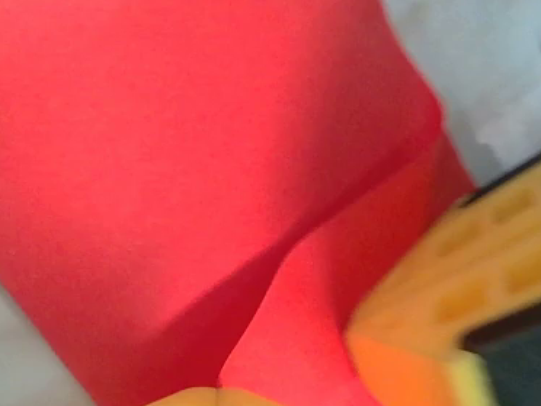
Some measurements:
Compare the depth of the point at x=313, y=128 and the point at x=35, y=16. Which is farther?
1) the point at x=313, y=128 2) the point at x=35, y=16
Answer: 1)
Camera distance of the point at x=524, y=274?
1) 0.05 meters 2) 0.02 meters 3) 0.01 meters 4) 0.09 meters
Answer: 4)
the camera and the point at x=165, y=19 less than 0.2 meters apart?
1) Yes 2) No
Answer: 1)
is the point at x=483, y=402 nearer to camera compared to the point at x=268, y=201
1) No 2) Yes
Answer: 2)
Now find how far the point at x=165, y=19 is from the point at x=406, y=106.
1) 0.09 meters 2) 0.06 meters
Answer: 2)
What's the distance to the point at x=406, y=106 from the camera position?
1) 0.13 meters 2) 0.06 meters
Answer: 1)
